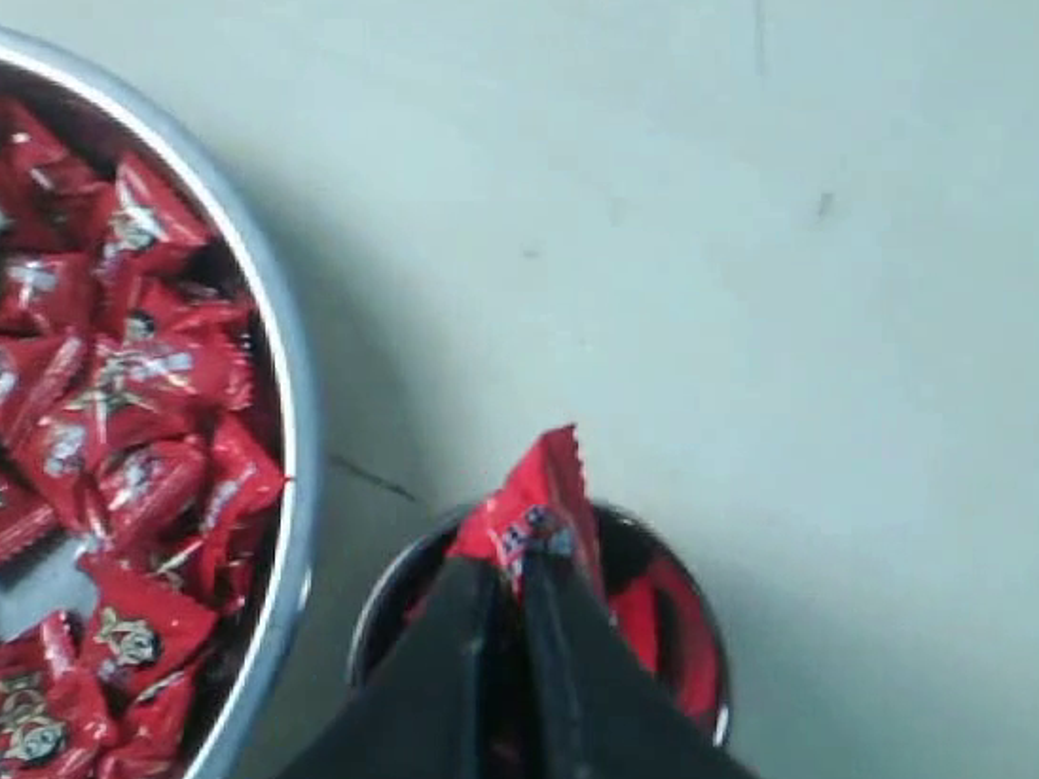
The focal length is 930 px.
- Compared to 13 mm, is the red candy at (148, 630) wider?
- Yes
- If you stretched a string from the red candy at (148, 630) straight to the steel bowl at (103, 118), how long would it be?
- Around 121 mm
